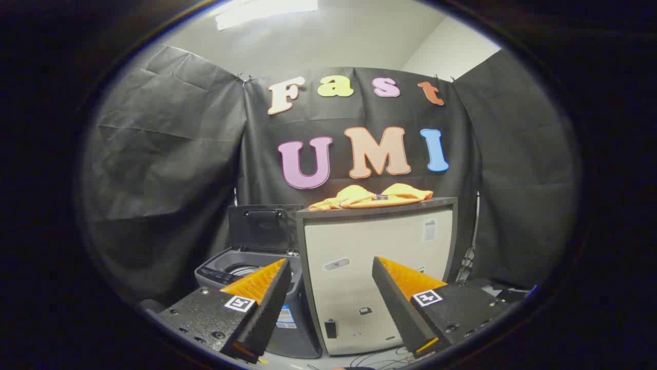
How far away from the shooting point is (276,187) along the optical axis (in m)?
0.889

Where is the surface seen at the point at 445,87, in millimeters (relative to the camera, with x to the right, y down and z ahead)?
(866, -925, 815)

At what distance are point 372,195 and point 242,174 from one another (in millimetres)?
772

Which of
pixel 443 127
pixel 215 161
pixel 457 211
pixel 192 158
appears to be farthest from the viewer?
pixel 443 127

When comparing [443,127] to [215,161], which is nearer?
[215,161]

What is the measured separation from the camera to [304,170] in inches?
34.32

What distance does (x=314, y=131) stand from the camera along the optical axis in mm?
855

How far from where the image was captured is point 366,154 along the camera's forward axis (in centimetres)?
83.4

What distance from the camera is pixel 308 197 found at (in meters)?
0.872

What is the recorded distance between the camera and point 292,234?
0.617 meters

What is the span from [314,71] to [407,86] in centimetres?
63.4

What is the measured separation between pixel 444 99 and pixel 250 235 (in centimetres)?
149.6

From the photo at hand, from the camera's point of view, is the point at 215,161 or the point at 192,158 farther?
the point at 215,161

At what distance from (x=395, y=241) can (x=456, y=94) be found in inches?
53.90

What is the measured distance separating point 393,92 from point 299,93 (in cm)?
58.7

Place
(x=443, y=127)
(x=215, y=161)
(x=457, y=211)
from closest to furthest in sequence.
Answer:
(x=457, y=211)
(x=215, y=161)
(x=443, y=127)

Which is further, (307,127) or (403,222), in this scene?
(307,127)

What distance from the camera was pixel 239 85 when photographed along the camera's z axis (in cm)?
78.4

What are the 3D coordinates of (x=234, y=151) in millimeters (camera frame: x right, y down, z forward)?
(-541, -252, 792)

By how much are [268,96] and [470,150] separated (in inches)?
53.60

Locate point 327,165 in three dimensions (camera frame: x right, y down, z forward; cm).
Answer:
(-2.7, -15.6, 85.5)

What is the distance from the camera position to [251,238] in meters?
0.621

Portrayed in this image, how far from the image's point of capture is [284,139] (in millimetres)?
872
